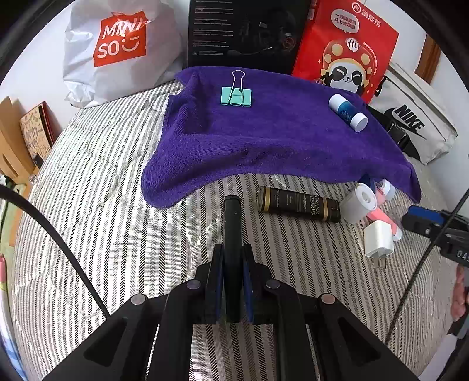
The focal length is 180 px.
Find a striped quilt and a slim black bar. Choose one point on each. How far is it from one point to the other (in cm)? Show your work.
Striped quilt: at (117, 234), depth ~ 12.3 cm
Slim black bar: at (232, 223), depth ~ 11.1 cm
Difference in the image plane ~ 9.3 cm
Depth difference = 12.3 - 11.1 = 1.2 cm
Total distance = sqrt(difference in the image plane**2 + depth difference**2) = sqrt(9.3**2 + 1.2**2) = 9.4 cm
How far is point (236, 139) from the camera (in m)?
0.13
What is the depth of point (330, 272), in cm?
12.4
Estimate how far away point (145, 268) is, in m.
0.11
